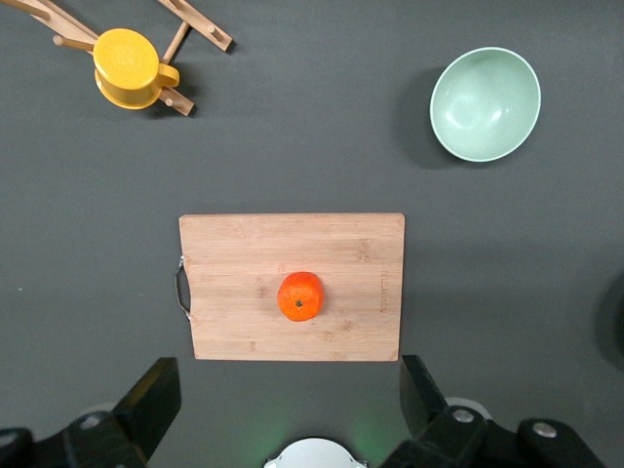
Hey, how wide's the orange near (299, 294)?
A: 64 millimetres B: 37 millimetres
A

Please work out how wide the cutting board near (239, 255) is.
A: 461 millimetres B: 326 millimetres
B

What's the camera's distance to the cutting board near (239, 255)?
A: 570 millimetres B: 1994 millimetres C: 1314 millimetres D: 865 millimetres
A

